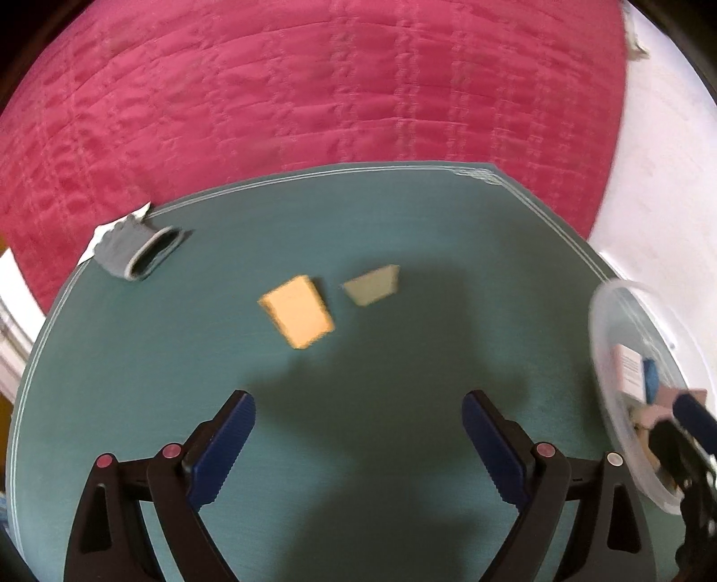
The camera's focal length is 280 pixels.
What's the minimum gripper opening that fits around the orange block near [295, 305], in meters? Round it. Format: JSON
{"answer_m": 0.03}
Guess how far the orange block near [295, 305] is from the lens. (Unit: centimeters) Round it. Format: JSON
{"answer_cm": 18}
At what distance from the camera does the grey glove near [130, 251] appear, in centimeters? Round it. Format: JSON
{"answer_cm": 24}
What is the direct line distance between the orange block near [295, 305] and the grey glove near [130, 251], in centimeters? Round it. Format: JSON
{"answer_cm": 26}
